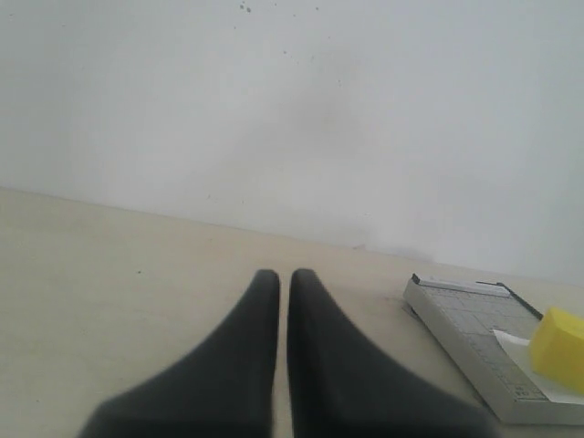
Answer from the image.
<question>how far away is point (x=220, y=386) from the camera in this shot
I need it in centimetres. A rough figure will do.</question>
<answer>about 6 cm</answer>
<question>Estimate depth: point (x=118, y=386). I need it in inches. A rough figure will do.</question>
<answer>about 15 in</answer>
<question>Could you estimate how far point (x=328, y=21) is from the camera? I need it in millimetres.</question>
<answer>about 612 mm</answer>
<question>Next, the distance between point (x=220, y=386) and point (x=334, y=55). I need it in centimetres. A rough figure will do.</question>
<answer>about 62 cm</answer>
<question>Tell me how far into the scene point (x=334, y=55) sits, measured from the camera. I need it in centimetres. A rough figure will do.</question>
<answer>about 63 cm</answer>
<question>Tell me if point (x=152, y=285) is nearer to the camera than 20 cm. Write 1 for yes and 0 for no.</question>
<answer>0</answer>
